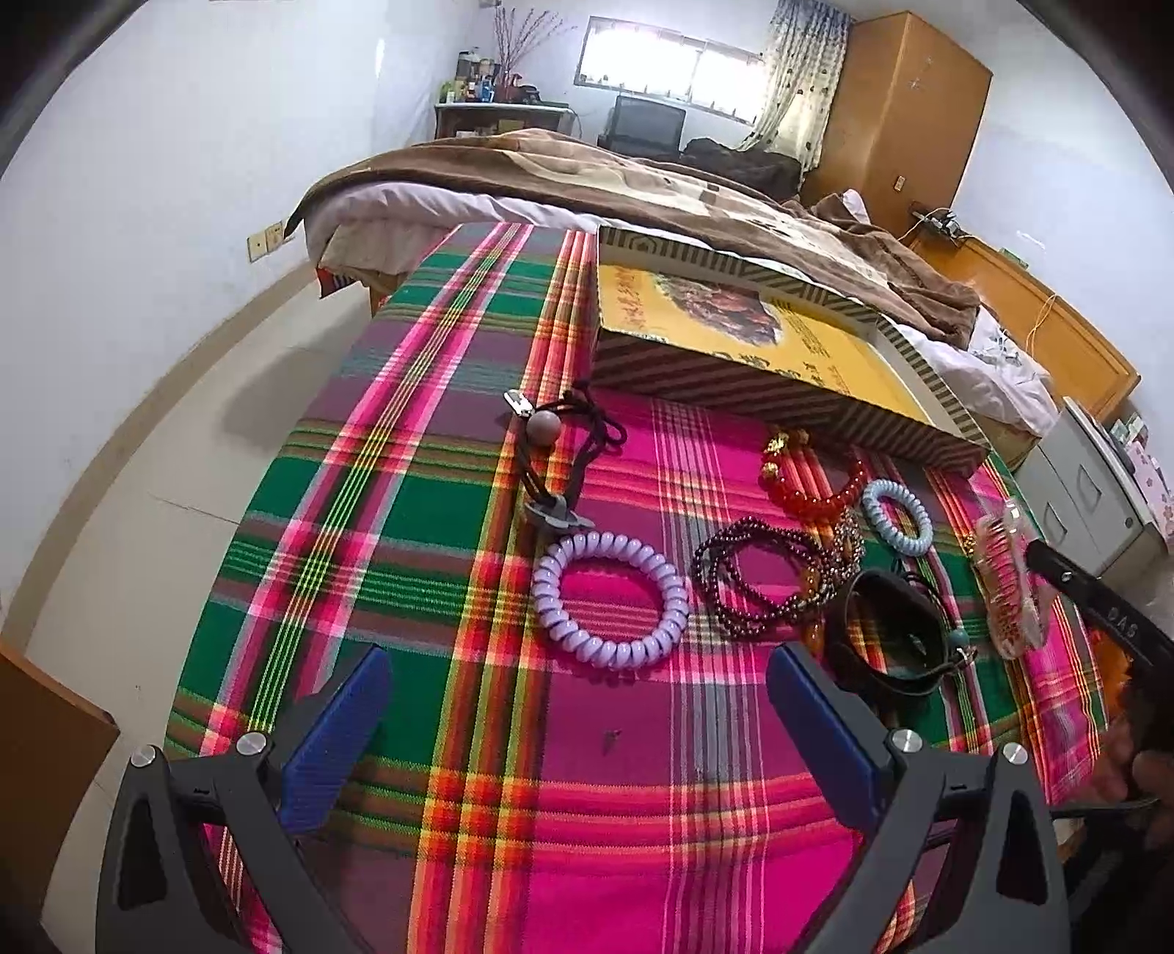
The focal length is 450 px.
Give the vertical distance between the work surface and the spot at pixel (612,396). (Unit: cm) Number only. 0
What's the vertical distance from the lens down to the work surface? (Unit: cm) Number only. 13
